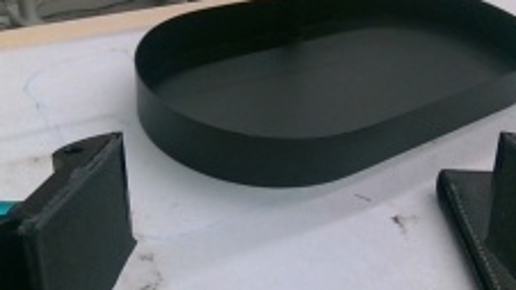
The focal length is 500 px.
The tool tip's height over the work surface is 9 centimetres.
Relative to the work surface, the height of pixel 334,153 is 2 centimetres.
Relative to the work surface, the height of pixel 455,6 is 3 centimetres.
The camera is 16 centimetres above the work surface.
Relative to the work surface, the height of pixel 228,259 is 0 centimetres.
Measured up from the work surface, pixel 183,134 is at 2 centimetres.
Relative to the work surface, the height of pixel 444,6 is 3 centimetres.
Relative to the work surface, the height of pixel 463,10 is 3 centimetres.
